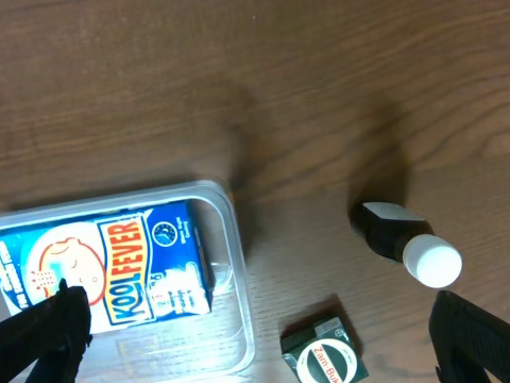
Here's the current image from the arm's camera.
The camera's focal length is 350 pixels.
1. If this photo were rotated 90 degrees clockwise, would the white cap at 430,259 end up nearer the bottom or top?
bottom
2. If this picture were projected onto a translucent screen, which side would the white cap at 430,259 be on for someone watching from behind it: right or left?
left
